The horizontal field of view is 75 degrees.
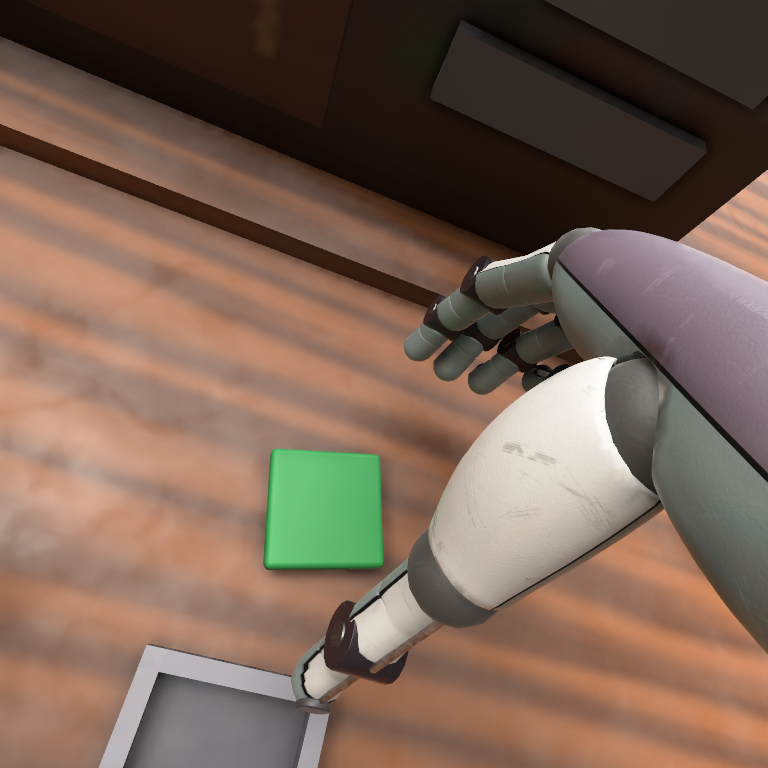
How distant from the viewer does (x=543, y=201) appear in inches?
12.25

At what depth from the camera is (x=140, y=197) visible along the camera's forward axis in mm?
296

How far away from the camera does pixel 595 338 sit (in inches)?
3.69

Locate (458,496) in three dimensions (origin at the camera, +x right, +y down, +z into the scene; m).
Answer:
(0.014, 0.022, 0.096)

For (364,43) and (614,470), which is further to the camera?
(364,43)

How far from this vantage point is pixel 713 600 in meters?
0.306

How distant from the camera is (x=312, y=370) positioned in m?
0.287

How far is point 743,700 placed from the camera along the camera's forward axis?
0.935 feet

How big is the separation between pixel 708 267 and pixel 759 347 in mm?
26

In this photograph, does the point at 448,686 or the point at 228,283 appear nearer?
the point at 448,686

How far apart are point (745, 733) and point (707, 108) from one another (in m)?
0.334

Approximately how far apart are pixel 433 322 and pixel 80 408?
175mm

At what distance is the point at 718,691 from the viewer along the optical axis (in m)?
0.282

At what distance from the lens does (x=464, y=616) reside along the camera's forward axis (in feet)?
0.336

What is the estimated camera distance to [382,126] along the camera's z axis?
29.0 centimetres

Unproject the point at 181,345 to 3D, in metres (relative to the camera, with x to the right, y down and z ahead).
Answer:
(-0.109, -0.021, 0.269)

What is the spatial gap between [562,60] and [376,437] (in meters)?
0.211

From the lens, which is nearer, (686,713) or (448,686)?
(448,686)

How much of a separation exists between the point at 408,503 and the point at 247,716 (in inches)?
4.73

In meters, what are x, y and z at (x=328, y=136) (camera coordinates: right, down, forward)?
(-0.034, -0.150, 0.303)

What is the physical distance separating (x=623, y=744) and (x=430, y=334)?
0.766ft

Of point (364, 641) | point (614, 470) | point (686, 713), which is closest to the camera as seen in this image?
point (614, 470)

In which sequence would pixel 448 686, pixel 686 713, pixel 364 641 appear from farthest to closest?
1. pixel 686 713
2. pixel 448 686
3. pixel 364 641
